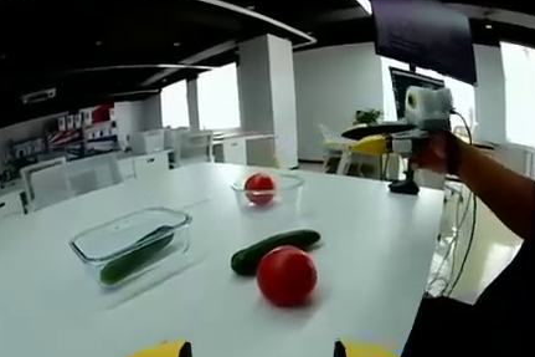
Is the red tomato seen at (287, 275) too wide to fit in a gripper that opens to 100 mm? No.
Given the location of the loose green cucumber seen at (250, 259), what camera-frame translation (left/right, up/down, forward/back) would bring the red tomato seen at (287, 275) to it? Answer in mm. Left: 44 mm, up: 5 mm and forward: 79 mm.
